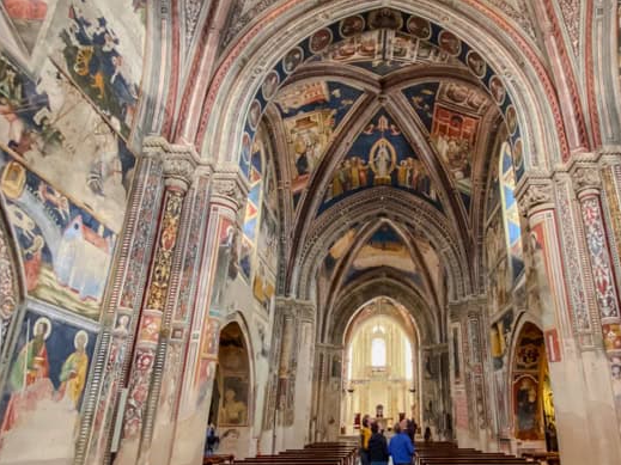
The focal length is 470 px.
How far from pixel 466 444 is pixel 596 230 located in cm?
1231

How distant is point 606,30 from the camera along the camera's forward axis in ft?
28.1

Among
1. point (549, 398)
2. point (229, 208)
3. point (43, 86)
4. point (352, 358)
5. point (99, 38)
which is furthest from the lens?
point (352, 358)

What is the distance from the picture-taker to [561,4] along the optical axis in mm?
9538

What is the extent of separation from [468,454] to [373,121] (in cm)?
1146

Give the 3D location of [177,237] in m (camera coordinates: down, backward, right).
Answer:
(0.10, -9.21, -2.42)

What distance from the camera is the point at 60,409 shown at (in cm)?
666

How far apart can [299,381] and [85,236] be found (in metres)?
13.4

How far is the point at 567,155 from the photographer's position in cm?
902

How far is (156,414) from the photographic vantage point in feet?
26.7

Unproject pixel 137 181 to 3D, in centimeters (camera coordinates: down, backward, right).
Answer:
(-91, -884, -301)

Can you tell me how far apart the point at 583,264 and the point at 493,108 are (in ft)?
27.6

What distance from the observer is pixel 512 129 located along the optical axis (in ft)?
35.5

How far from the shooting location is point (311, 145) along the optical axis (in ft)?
56.9

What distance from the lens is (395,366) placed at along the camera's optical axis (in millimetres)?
47016

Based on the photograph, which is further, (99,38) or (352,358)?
(352,358)

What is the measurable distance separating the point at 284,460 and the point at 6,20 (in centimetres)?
918

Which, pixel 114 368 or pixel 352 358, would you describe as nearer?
pixel 114 368

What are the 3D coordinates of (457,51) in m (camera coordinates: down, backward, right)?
(-4.77, -11.99, 3.92)

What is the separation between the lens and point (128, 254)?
8.21 m

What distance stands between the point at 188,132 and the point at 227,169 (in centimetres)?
106

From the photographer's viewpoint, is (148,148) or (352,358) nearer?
(148,148)

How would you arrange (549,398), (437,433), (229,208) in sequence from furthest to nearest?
(437,433), (549,398), (229,208)
